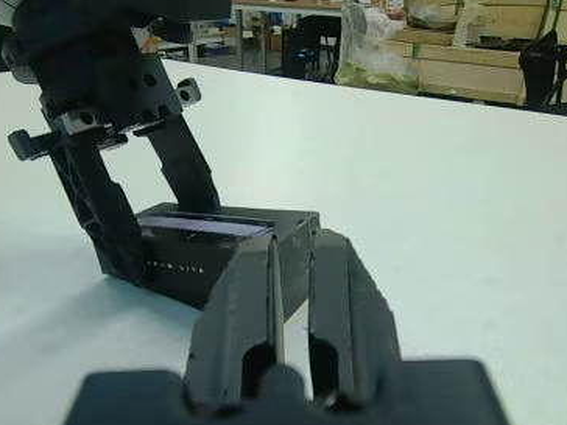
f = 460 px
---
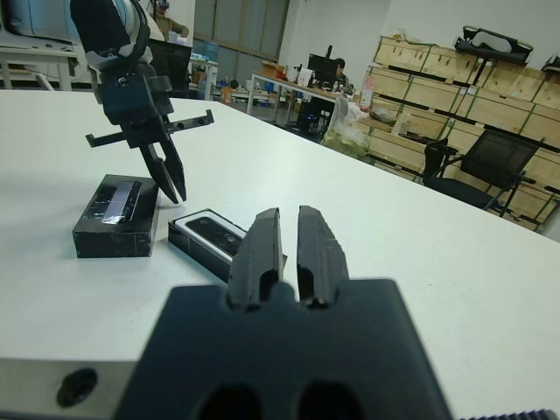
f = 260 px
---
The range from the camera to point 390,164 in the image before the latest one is 0.44 meters.
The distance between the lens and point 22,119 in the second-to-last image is 0.56 meters.
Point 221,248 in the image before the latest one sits 0.21 meters from the camera.
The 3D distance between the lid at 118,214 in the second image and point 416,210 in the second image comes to 0.46 meters.
